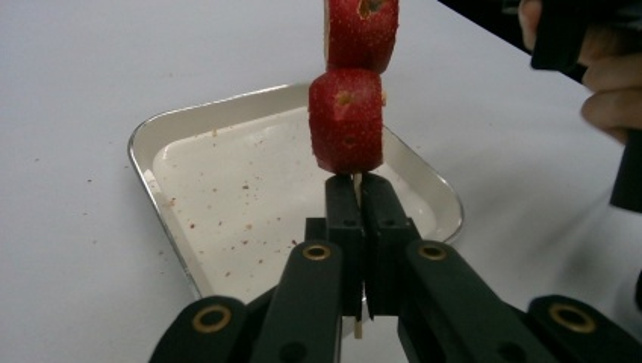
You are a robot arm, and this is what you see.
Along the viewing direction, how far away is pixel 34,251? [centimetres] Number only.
14.4
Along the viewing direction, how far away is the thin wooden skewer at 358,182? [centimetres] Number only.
9.7
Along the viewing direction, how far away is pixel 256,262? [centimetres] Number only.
15.7
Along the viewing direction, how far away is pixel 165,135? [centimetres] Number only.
19.4
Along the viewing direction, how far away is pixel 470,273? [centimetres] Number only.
6.3
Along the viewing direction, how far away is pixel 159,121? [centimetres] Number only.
18.9
